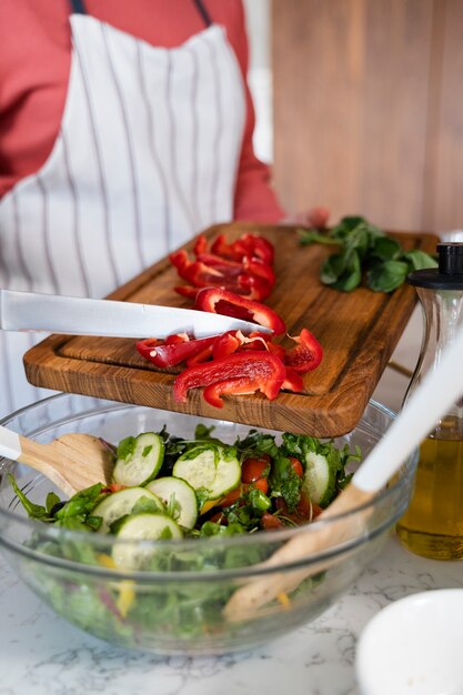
[request] Which is closer to the camera if you compare the sliced red bell pepper seen at (233,376) and the spot at pixel (284,593)?
[reply] The nearer one is the spot at pixel (284,593).
[request] What is the distance between the camera and the cucumber slice seen at (123,505)? A rough figure will do.
[reply] It's 32 inches away.
[request] Depth of the salad seen at (177,517) from the viewer? A rough figure will do.
[reply] 33 inches or so.
